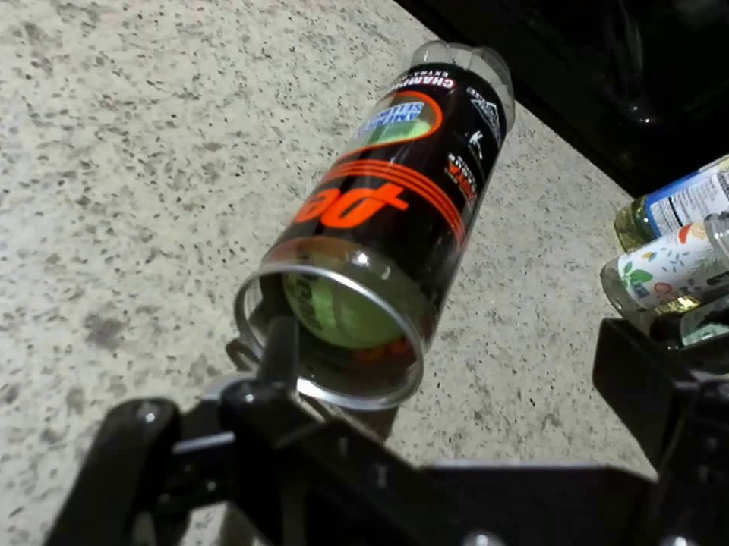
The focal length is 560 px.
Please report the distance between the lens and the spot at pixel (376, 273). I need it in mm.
191 mm

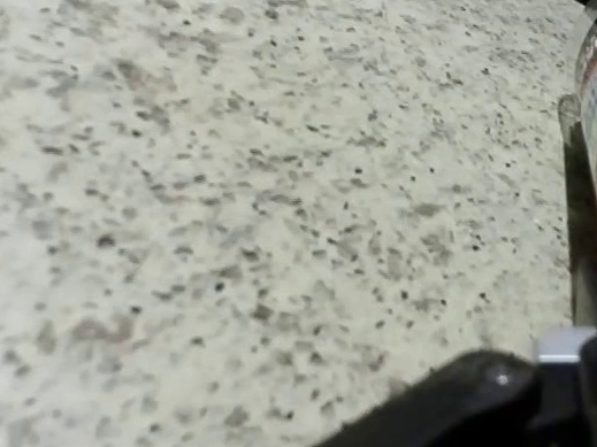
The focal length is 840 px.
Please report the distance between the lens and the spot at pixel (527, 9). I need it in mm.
400 mm

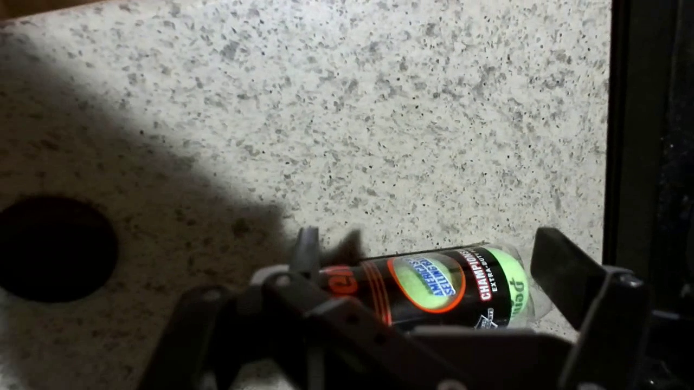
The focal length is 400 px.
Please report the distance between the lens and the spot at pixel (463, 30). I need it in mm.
311 mm

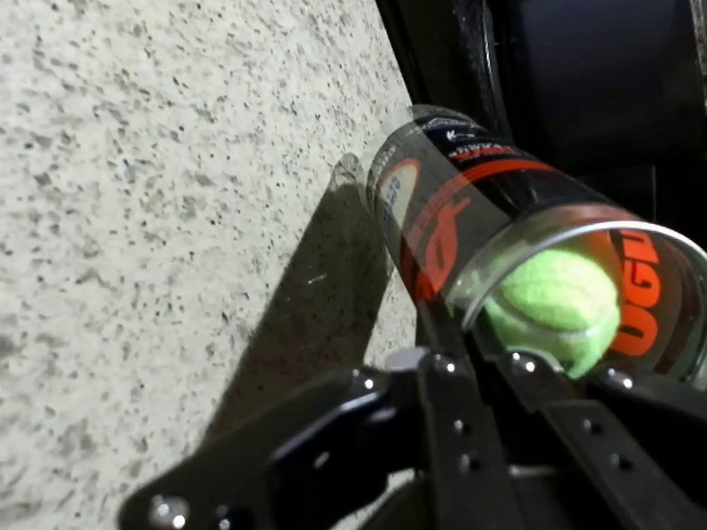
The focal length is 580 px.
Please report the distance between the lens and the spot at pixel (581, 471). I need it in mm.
89 mm

